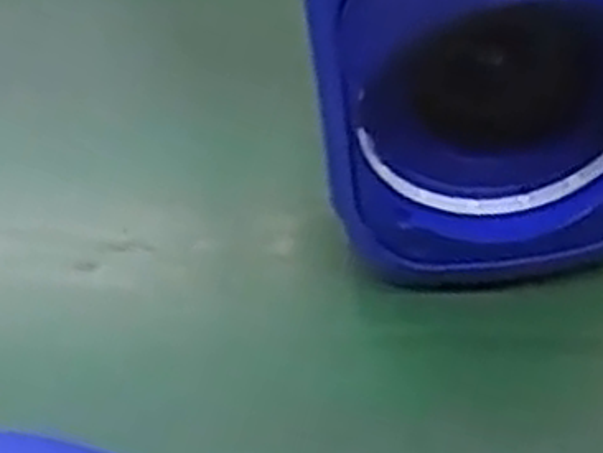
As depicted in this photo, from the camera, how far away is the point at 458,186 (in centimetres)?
62.3

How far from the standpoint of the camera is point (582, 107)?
0.604m

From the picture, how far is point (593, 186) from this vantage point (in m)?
0.619

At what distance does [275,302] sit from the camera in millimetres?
654

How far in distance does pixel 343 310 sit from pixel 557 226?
0.397 feet

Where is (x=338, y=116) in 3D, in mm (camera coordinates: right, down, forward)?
(18, -53, 583)

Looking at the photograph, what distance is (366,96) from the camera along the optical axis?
1.870 feet

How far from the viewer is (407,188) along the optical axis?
620 mm

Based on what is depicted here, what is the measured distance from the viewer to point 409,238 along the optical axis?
621 millimetres

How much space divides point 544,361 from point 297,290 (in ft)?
0.446

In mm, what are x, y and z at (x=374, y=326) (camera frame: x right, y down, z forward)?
(39, 53, 643)

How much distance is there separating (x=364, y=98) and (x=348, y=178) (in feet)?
0.165

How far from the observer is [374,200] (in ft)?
1.976

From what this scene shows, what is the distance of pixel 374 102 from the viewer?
57.4 cm

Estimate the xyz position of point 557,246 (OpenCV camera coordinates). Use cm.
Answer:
(13.5, 1.0, 63.5)
